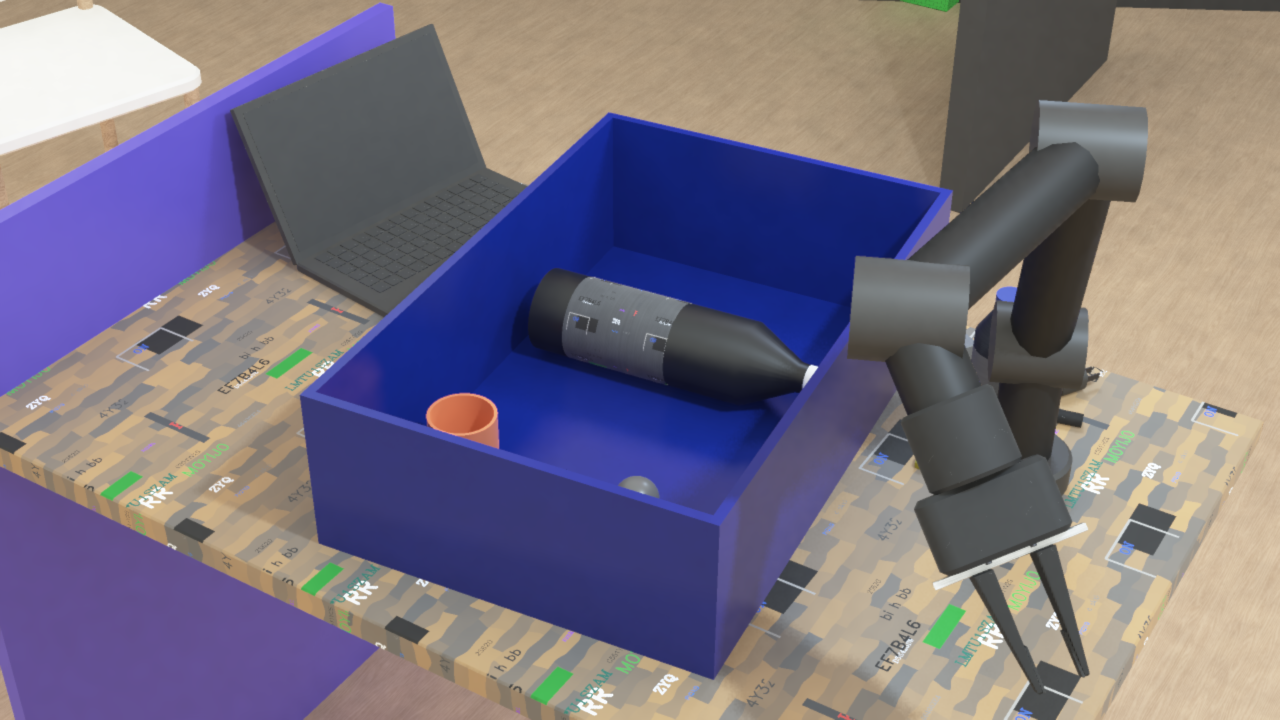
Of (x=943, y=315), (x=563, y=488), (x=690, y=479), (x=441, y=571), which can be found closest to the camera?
(x=943, y=315)

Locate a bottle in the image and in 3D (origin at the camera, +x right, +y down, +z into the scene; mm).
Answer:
(662, 339), at (23, -21, 1815)

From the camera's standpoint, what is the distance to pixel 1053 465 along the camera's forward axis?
1711mm

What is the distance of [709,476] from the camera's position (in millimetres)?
1747

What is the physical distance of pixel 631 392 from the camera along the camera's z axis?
1860 mm

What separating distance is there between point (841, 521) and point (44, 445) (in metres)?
0.789

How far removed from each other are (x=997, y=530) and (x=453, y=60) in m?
3.215

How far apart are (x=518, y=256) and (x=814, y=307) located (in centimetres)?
34.4

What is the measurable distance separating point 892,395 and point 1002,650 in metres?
0.375

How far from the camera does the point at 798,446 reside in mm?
1580

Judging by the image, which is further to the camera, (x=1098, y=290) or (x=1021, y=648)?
(x=1098, y=290)

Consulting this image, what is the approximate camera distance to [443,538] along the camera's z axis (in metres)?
1.584

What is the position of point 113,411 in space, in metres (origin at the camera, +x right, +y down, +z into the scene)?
(-0.536, 0.052, 1.834)

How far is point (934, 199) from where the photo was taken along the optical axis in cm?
187.5

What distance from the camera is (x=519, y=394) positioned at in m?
1.856

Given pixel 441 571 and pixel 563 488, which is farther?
pixel 441 571

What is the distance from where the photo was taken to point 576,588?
1541 millimetres

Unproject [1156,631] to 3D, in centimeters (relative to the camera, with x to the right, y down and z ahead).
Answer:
(77.4, 40.7, 269.9)
